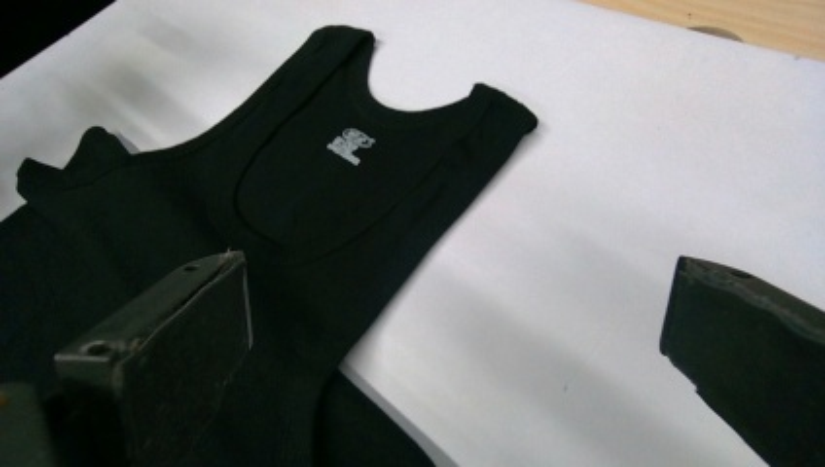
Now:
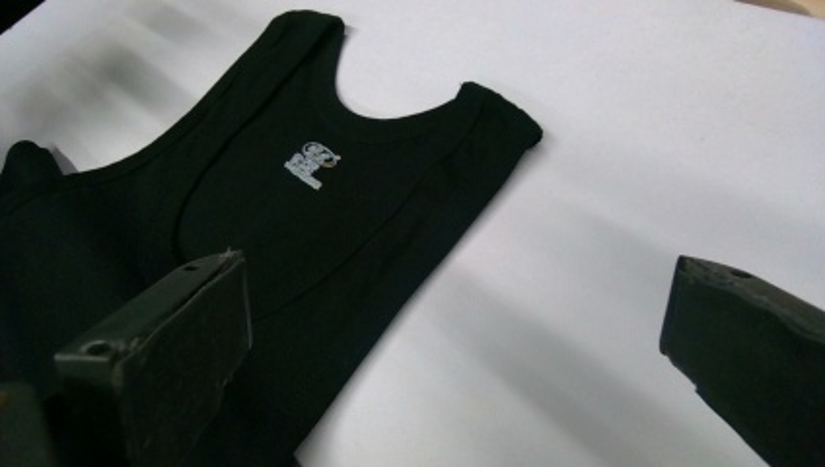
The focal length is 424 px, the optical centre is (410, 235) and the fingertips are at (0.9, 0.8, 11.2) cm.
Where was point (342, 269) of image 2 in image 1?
[379, 223]
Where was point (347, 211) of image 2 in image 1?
[382, 180]
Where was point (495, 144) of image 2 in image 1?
[500, 131]
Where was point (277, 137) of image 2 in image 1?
[320, 124]
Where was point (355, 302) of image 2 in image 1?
[390, 247]
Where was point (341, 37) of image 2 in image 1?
[372, 48]
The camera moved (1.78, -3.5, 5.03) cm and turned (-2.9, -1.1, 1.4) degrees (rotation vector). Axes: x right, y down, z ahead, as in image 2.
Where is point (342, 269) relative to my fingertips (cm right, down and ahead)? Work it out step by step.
Same point in image 1: (379, 223)
Lens distortion: small
Without the rotation = (379, 223) rotated by (2.9, 1.1, -1.4) degrees = (387, 202)
Shift in y = 202 - 269 = -67 px
Pixels from centre = 202 - 235 = -33 px
Depth = (focal length · move down - pixels from centre · move ahead) / shift = (424 · (-3.5) - (-33) · 5.03) / (-67) = (-1484 - (-165.99)) / (-67) = -1318.01 / (-67) = 19.7 cm
Right of the camera = (x - centre x) · depth / focal length = (342 - 410) · 19.7 / 424 = -3.2 cm
Down from the camera = (y - centre y) · depth / focal length = (269 - 235) · 19.7 / 424 = 1.6 cm
From the fingertips = (right, down, depth) - fingertips = (-3.2, 1.6, 19.7) - (0.9, 0.8, 11.2) = (-4.1, 0.8, 8.5) cm
Between the fingers? no
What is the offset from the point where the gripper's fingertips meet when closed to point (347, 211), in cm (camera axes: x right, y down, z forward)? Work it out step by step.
Same point in image 1: (382, 180)
Lens distortion: small
Without the rotation = (382, 180) rotated by (2.9, 1.1, -1.4) degrees = (388, 159)
Shift in y = 159 - 211 = -52 px
Pixels from centre = 159 - 235 = -76 px
Depth = (focal length · move down - pixels from centre · move ahead) / shift = (424 · (-3.5) - (-76) · 5.03) / (-52) = (-1484 - (-382.28)) / (-52) = -1101.72 / (-52) = 21.2 cm
Right of the camera = (x - centre x) · depth / focal length = (347 - 410) · 21.2 / 424 = -3.1 cm
Down from the camera = (y - centre y) · depth / focal length = (211 - 235) · 21.2 / 424 = -1.2 cm
From the fingertips = (right, down, depth) - fingertips = (-3.1, -1.2, 21.2) - (0.9, 0.8, 11.2) = (-4.0, -2.0, 10.0) cm
Between the fingers? no
